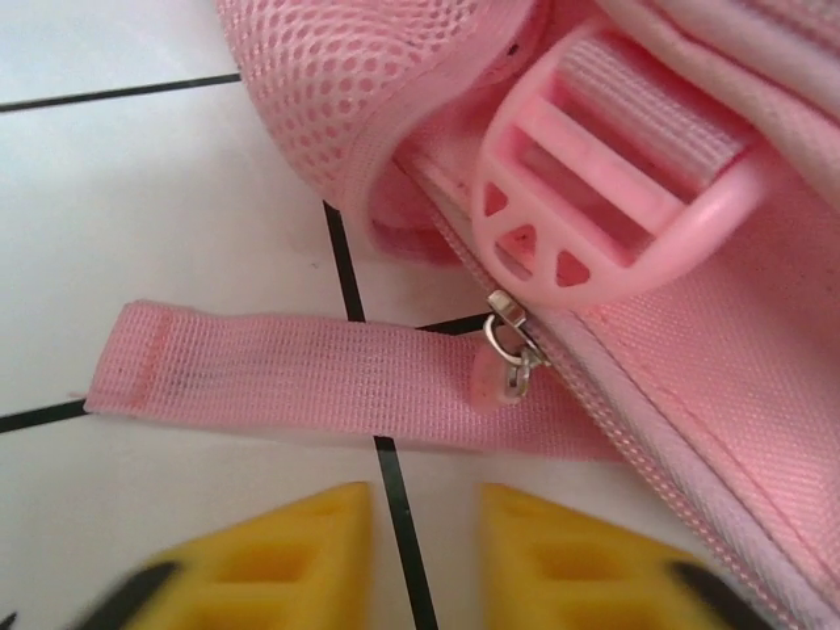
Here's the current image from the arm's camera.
Query: Would nudging the pink buckle at (617,197) leftward in the camera's view give it more room from the loose pink strap at (289,368)?
Result: No.
Query: Reading the picture upward from its lower edge, which comes last, the pink buckle at (617,197) or the loose pink strap at (289,368)?
Result: The pink buckle.
Query: Suppose you skip the pink buckle at (617,197) except when it is nearer the camera than the loose pink strap at (289,368). Do you skip the pink buckle at (617,197)?
Result: No.
Query: If you spun the picture half a turn, which of the pink buckle at (617,197) or the loose pink strap at (289,368) would sit lower in the frame?
Result: The pink buckle.
Query: Suppose a radar at the camera lens pinged once. Would the echo off the pink buckle at (617,197) arrive after the echo off the loose pink strap at (289,368)?
Result: No.
Query: If you packed items into a bag while scanning the picture left to right, would the loose pink strap at (289,368) go in after the pink buckle at (617,197)?
Result: No.
